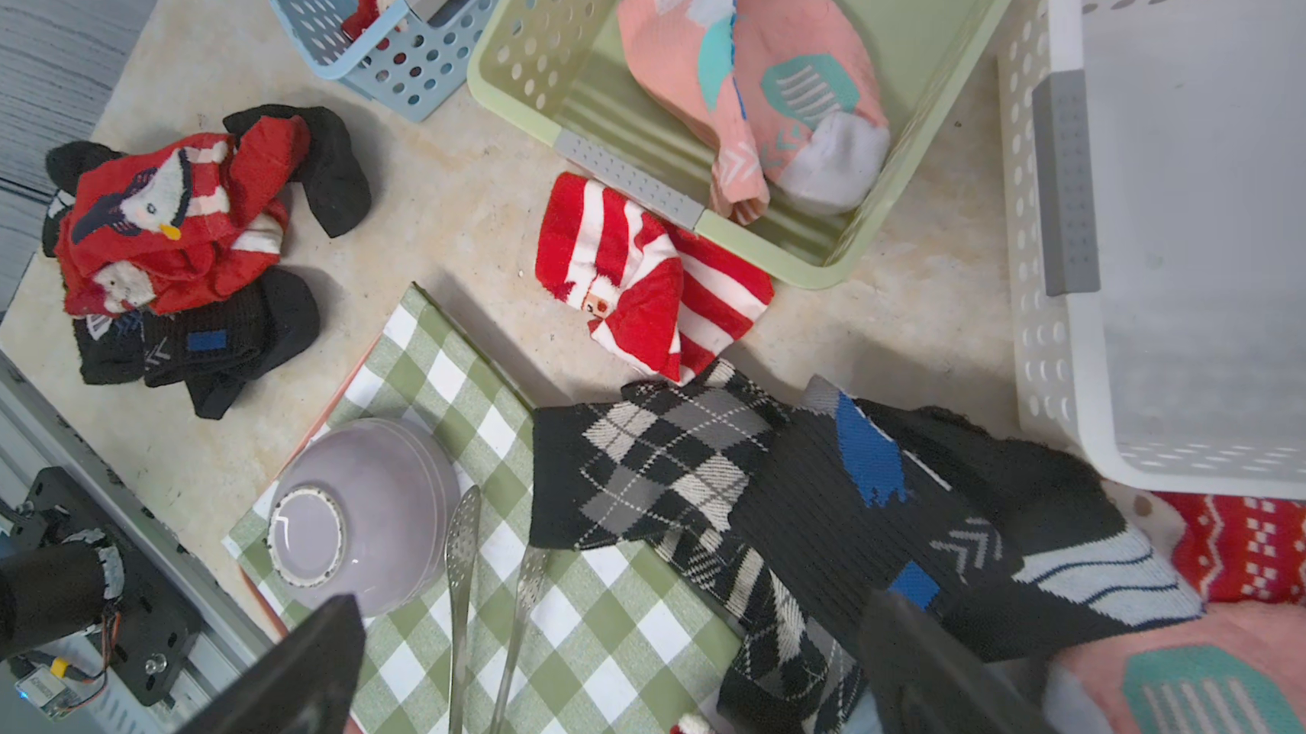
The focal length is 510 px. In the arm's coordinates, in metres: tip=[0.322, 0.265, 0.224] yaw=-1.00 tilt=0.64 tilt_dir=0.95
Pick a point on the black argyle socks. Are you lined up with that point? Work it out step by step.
Black argyle socks: at (655, 460)
Where the gripper would land if lowered straight down: (709, 464)
Offset right in the picture ≈ -0.027 m
Offset up in the picture ≈ 0.001 m
Picture right, in the arm's axes = (cos(yaw), sin(yaw)) = (cos(-1.00), sin(-1.00)) = (0.540, -0.841)
Picture up, in the arm's axes = (-sin(yaw), cos(yaw)) = (0.841, 0.540)
Move = offset right × picture right + offset up × picture up = -0.027 × (0.540, -0.841) + 0.001 × (0.841, 0.540) = (-0.014, 0.023) m
New position = tip + move = (0.322, 0.265) + (-0.014, 0.023) = (0.308, 0.288) m
Length of the move = √((-0.014)² + 0.023²) = 0.027 m
Lined up (within 0.02 m)? 0.027 ≥ 0.02, so no
